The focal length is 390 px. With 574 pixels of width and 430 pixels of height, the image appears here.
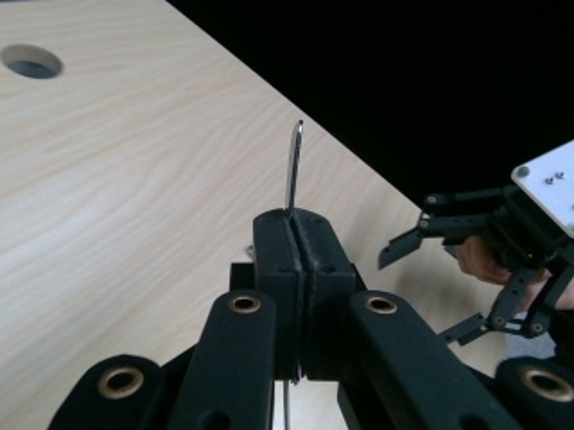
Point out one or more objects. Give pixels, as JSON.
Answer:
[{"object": "handle", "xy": [293, 165]}]

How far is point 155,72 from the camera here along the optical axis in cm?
40.6

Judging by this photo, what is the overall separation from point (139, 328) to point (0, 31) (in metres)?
0.305

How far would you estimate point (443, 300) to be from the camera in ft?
1.350

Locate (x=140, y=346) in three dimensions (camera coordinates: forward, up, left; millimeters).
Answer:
(229, -80, 89)

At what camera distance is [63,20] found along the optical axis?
38.3 centimetres

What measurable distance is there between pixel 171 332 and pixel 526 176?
0.825 ft

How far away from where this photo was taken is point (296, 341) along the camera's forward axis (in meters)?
0.084

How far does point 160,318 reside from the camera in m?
0.247

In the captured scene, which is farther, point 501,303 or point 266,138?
point 266,138

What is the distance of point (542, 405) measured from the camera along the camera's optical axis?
0.173 feet

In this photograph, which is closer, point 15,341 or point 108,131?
point 15,341

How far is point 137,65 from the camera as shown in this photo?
0.397 metres

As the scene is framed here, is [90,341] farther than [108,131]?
No

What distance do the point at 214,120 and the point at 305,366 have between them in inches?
14.03

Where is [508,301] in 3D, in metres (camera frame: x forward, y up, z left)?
(0.281, -0.060, -0.152)

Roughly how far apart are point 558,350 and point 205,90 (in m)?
0.490

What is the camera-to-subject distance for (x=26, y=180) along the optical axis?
255 mm
